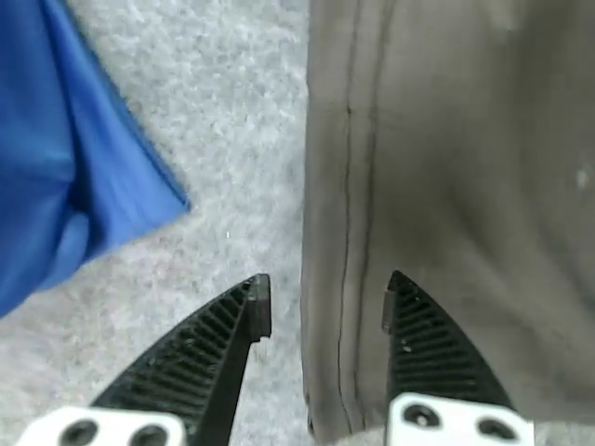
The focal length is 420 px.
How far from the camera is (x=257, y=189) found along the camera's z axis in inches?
5.22

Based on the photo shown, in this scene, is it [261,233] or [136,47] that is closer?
[136,47]

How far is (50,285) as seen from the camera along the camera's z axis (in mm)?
130

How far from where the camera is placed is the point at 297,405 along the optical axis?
0.172 m

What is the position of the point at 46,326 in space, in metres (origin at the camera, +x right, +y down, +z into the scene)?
(-0.089, 0.040, 0.156)

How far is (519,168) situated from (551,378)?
8.3 centimetres

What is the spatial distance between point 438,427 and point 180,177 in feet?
0.316

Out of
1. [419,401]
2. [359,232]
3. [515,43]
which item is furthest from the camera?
[359,232]

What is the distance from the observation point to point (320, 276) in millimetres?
145

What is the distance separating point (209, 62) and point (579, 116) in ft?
0.352

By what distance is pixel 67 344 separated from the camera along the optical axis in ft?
0.523

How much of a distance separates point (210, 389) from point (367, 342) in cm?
8.7

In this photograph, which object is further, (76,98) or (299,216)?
(299,216)

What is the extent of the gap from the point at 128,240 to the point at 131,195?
0.017 metres

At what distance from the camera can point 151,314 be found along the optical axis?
0.153 m

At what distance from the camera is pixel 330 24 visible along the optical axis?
4.45 inches

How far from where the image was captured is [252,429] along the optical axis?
0.178 m

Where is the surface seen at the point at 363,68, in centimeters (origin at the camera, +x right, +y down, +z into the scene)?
(2.1, -4.2, 11.7)

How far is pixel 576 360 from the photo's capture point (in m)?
0.152

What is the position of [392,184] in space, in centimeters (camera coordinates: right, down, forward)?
(3.3, -1.1, 13.1)

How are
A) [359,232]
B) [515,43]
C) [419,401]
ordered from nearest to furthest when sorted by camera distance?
[419,401] < [515,43] < [359,232]

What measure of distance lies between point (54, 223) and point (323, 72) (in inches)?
3.41
